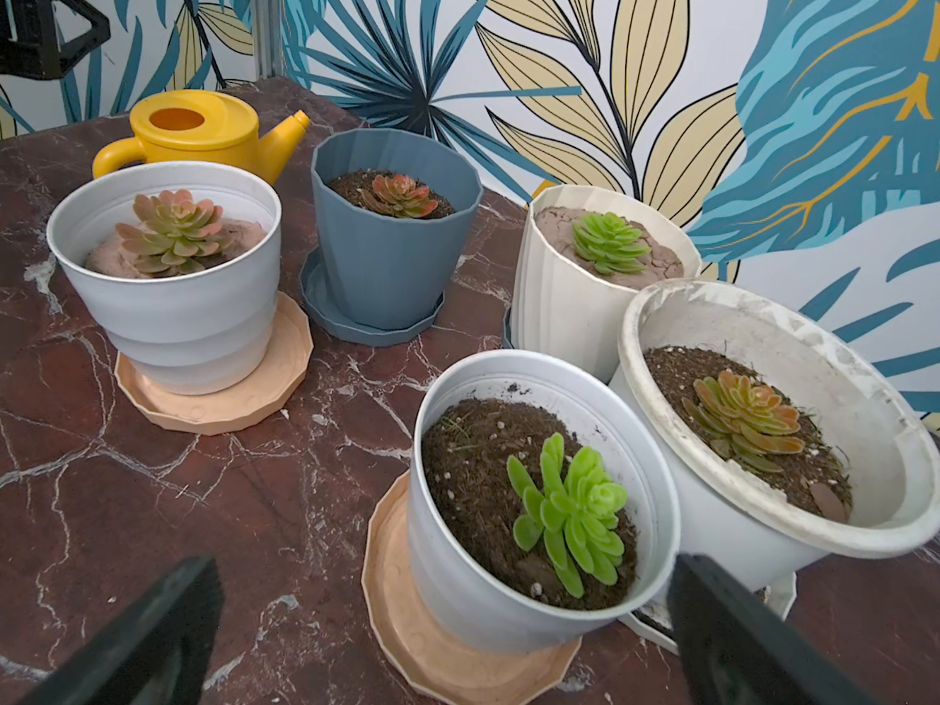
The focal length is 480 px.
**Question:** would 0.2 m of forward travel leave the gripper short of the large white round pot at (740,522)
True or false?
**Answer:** False.

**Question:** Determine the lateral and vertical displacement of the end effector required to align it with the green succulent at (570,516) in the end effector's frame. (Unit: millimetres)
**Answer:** The alignment correction needed for the green succulent at (570,516) in the gripper frame is 56 mm right and 88 mm down.

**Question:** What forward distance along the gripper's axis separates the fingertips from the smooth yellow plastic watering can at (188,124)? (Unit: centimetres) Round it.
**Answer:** Something like 36 cm.

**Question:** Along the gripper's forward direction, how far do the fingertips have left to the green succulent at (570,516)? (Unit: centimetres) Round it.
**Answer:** 9 cm ahead.

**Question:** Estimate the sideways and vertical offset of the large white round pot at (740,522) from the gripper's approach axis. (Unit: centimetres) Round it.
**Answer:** The in-plane displacement from the gripper axis to the large white round pot at (740,522) amounts to 14 cm right and 10 cm down.

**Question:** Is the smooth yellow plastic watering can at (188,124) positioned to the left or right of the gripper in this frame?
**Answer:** That's left.

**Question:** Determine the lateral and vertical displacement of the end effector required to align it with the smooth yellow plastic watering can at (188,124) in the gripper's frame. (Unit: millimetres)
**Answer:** The gripper should go 217 mm left and 38 mm up.

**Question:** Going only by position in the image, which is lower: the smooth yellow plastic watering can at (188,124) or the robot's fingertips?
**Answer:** The robot's fingertips are lower in the image.

